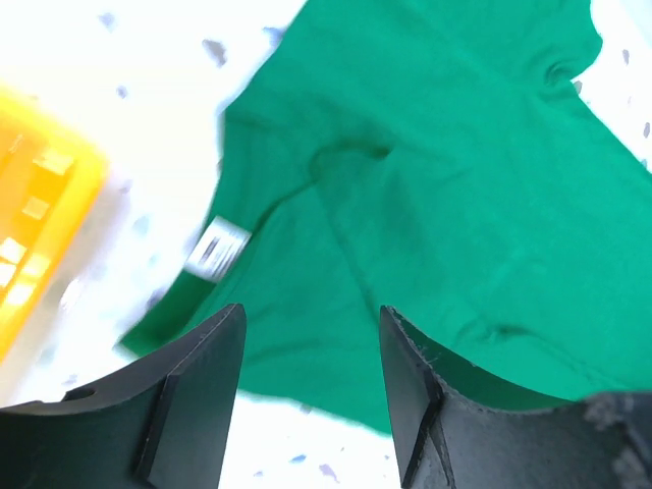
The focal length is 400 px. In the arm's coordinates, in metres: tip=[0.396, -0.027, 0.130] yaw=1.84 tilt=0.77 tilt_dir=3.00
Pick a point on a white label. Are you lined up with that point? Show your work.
White label: pixel (214, 248)
Where the gripper would land, going straight down: (250, 260)
Error right in the image ≈ -0.022 m
Error up in the image ≈ 0.010 m
Image right, in the arm's axes = (cos(yaw), sin(yaw)) = (cos(1.84), sin(1.84)) = (-0.266, 0.964)
Image up, in the arm's axes = (-sin(yaw), cos(yaw)) = (-0.964, -0.266)
Move = error right × image right + error up × image up = -0.022 × (-0.266, 0.964) + 0.010 × (-0.964, -0.266) = (-0.004, -0.024) m
Target = tip + move = (0.396, -0.027) + (-0.004, -0.024) = (0.392, -0.051) m
Length of the move = √((-0.004)² + (-0.024)²) = 0.024 m
Lined up (within 0.02 m)? 0.024 ≥ 0.02, so no
